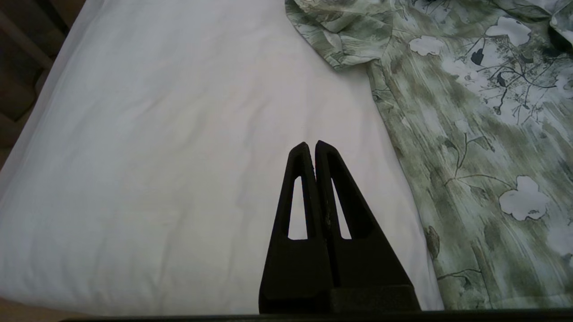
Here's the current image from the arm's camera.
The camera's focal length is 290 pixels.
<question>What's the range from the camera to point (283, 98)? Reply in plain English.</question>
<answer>Along the camera's viewing axis, point (283, 98) is 0.361 metres out.</answer>
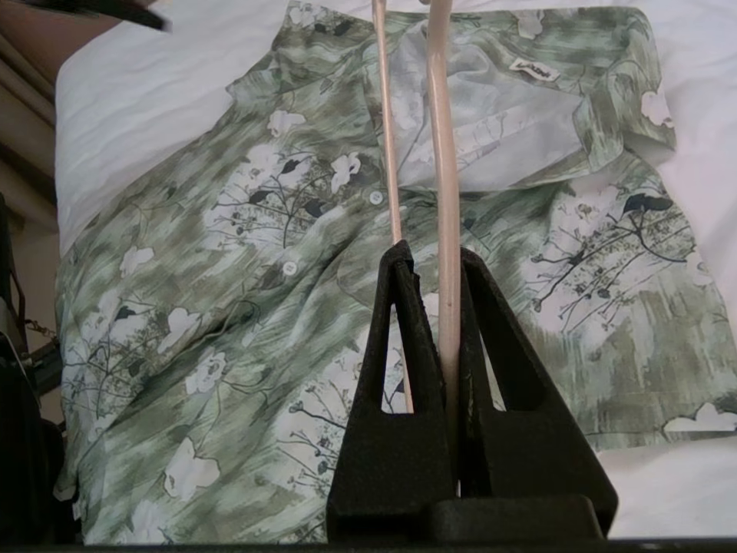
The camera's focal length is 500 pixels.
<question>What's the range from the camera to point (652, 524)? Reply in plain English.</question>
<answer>Along the camera's viewing axis, point (652, 524) is 0.273 metres out.</answer>
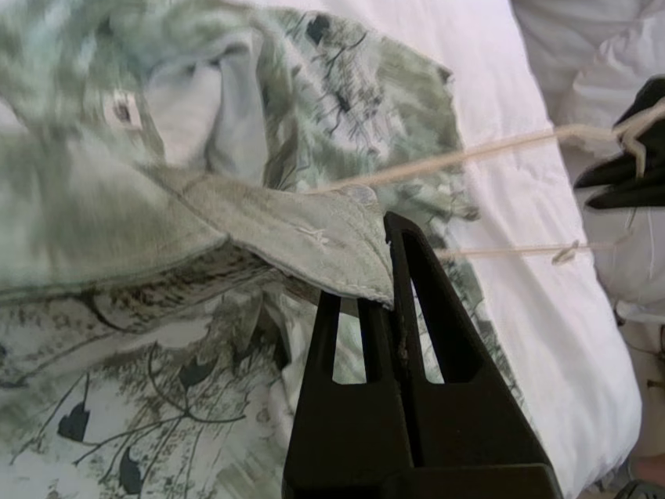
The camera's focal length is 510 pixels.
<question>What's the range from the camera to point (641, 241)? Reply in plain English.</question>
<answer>Along the camera's viewing axis, point (641, 241) is 1.006 metres out.</answer>
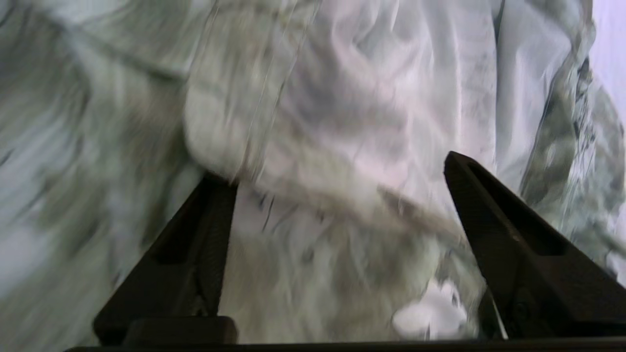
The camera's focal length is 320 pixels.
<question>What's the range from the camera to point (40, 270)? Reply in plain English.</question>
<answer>Along the camera's viewing axis, point (40, 270) is 0.105 metres out.</answer>
